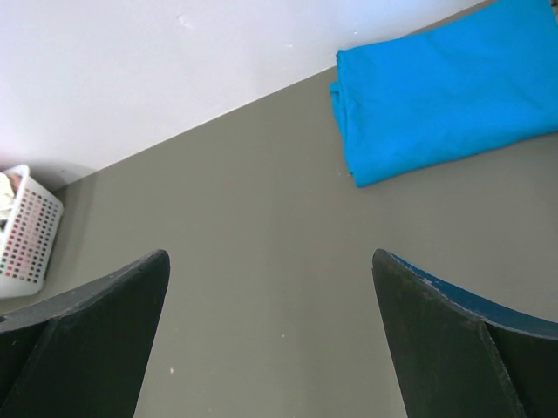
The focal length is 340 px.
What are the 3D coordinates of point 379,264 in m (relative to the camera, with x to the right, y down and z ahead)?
(0.042, 0.022, 0.142)

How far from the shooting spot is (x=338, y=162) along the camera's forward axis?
0.452 meters

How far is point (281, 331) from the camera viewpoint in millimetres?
399

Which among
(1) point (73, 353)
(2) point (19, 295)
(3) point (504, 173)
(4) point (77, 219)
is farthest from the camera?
(4) point (77, 219)

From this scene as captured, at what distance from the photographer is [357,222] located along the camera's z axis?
40.8 centimetres

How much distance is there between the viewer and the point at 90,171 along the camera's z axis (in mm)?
710

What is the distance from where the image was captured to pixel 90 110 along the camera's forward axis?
55.7 cm

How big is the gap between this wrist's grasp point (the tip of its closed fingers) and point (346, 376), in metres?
0.259

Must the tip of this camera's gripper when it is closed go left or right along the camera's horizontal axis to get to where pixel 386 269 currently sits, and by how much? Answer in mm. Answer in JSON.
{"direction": "right", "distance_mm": 46}

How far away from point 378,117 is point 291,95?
0.576ft

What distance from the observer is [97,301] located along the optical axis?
0.290 feet

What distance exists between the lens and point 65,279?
62.1 cm

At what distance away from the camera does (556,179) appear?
33.0 cm

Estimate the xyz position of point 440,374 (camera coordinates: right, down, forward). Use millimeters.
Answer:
(43, 43, 90)

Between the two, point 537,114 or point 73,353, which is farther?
point 537,114

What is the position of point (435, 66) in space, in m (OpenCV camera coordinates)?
(0.189, -0.175, 0.408)

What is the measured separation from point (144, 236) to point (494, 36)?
562 millimetres

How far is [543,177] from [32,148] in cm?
78.8

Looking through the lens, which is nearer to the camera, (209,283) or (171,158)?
(209,283)

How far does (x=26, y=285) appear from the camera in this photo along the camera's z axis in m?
0.608

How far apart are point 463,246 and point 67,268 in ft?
2.145

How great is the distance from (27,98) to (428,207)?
1.979ft

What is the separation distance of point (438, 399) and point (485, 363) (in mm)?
28

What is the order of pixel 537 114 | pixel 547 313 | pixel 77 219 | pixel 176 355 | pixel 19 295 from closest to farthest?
pixel 547 313 < pixel 537 114 < pixel 176 355 < pixel 19 295 < pixel 77 219

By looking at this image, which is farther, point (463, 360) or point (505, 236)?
point (505, 236)

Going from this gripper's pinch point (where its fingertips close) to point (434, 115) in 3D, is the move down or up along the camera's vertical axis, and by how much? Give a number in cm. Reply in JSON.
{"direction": "up", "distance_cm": 12.6}

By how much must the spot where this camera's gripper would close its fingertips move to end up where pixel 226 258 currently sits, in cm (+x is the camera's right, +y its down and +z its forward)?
(-7.0, 4.4, 32.7)
